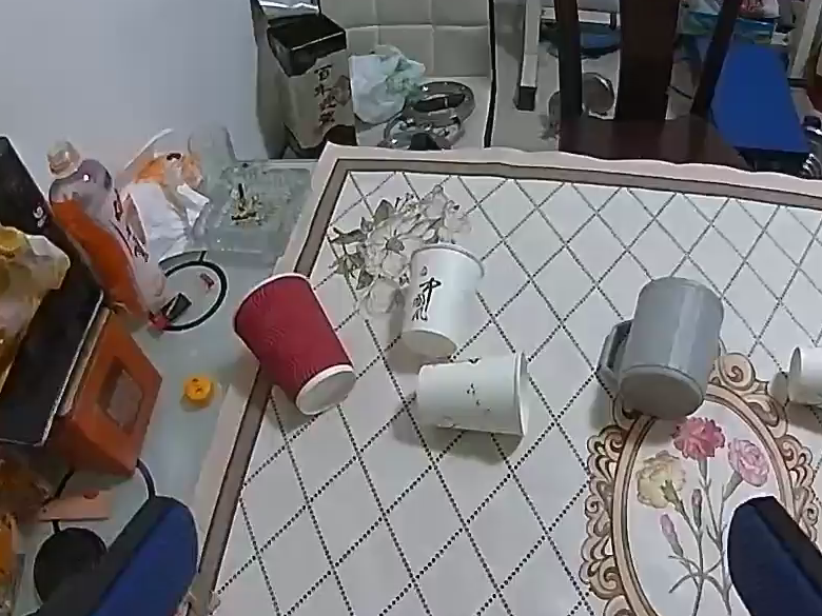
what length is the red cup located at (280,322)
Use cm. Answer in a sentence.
Physically, the red cup located at (280,322) is about 13.1 centimetres in length.

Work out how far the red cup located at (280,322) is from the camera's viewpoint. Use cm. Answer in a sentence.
The depth at the red cup located at (280,322) is 57.2 centimetres.

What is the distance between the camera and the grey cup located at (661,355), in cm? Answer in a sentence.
Measured from the camera, the grey cup located at (661,355) is 53.0 centimetres away.

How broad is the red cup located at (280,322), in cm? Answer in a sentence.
A gripper closing on the red cup located at (280,322) needs an opening of about 7.5 centimetres.

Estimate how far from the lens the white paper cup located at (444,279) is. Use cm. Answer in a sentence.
Relative to the camera, the white paper cup located at (444,279) sits at a depth of 61.0 centimetres.

